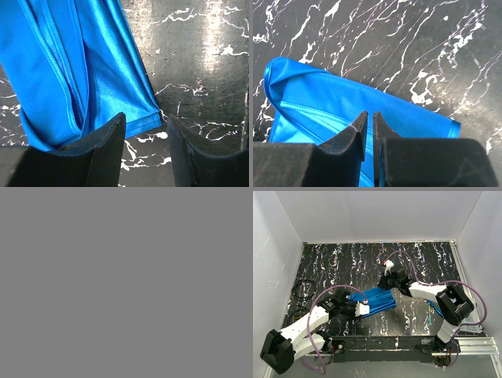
**Question:** Quick sanity check: is the folded napkin @ 63,59 closer than 20 centimetres to the end effector tips?
**Answer:** yes

